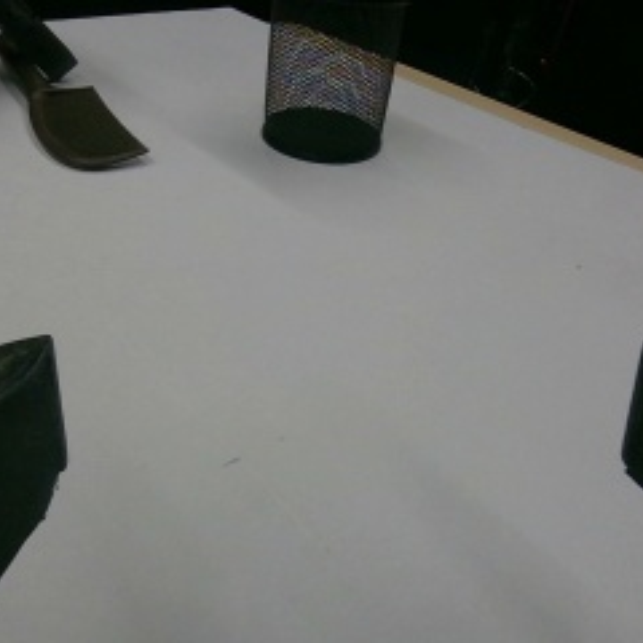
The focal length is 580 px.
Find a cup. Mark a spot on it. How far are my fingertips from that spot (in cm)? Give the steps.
Where the fingertips would meet: pixel (339, 365), depth ~ 11.2 cm
Cup: pixel (336, 36), depth ~ 32.7 cm
Ahead = object depth - fingertip depth = 32.7 - 11.2 = 21.5 cm
Right of the fingertips ~ 1.6 cm
Down from the fingertips ~ -17.0 cm
Straight-line distance = sqrt(ahead**2 + right**2 + down**2) = sqrt(21.5**2 + 1.6**2 + (-17.0)**2) = 27.5 cm
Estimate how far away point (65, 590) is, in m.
0.152
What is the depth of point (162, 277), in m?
0.263
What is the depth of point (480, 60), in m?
1.712
